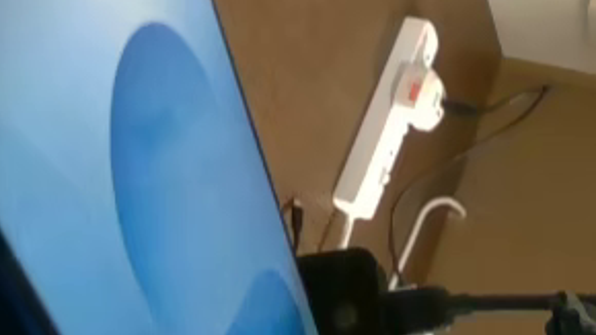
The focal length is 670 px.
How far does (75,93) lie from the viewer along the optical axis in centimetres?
6.8

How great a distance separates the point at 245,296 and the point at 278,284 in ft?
0.07

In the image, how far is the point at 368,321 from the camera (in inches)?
8.75

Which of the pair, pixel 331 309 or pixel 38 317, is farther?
pixel 331 309

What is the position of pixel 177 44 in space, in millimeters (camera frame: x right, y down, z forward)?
(-17, -18, 98)

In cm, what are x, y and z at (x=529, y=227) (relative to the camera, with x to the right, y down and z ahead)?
(33.1, 8.5, 94.3)

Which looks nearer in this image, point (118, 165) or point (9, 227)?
point (9, 227)

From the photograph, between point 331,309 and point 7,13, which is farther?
point 331,309

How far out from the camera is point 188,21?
0.10 m

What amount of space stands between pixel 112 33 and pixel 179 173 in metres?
0.02

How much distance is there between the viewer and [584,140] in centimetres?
95.4

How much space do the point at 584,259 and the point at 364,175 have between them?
0.44 m

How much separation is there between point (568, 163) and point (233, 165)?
93.0 cm

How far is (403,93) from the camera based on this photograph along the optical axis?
24.55 inches

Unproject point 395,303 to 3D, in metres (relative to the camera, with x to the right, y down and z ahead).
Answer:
(0.032, 0.044, 0.222)

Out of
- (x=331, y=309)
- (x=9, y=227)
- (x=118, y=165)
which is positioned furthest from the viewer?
(x=331, y=309)

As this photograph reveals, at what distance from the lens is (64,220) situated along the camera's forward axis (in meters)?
0.06

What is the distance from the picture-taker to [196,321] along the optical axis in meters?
0.09

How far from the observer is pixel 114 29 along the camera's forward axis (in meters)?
0.08

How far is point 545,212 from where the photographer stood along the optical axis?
0.94 m

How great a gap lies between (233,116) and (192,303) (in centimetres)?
3.8

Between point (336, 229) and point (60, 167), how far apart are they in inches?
23.55

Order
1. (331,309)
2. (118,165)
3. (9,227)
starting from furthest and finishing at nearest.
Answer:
1. (331,309)
2. (118,165)
3. (9,227)
